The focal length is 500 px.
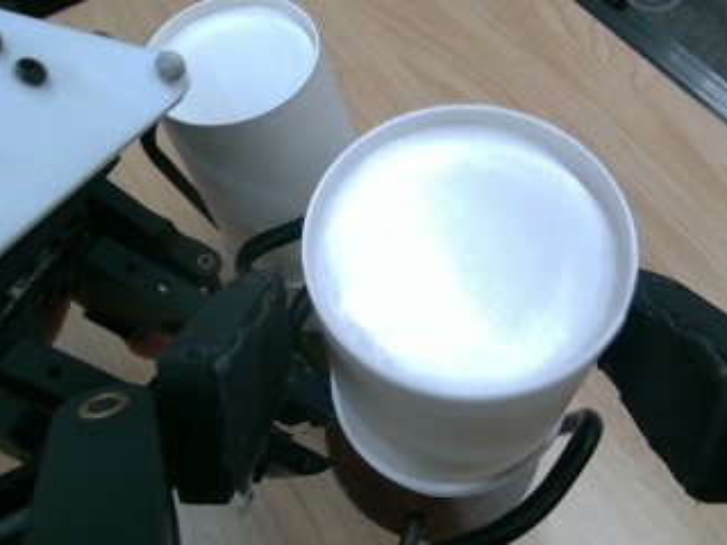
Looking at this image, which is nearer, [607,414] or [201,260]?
[201,260]

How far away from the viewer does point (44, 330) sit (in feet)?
0.463

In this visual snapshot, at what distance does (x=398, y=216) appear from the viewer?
82mm

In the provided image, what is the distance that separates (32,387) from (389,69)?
1.025ft

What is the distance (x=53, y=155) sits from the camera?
0.289 feet

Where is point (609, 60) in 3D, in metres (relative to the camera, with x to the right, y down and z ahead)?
(0.178, -0.154, 0.341)

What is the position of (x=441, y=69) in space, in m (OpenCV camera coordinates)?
(0.057, -0.148, 0.355)

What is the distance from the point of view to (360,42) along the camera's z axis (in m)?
0.376

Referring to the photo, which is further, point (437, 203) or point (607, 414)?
point (607, 414)

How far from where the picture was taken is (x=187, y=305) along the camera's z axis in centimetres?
15.0

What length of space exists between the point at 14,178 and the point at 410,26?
353 millimetres

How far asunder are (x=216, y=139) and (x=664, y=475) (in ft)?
0.815

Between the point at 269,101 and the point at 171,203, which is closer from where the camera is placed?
the point at 269,101

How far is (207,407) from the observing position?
66mm

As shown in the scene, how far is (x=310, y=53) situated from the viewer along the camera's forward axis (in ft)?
0.505

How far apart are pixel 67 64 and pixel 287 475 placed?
0.397ft

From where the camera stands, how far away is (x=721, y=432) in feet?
0.209

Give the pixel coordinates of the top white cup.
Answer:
(466, 282)
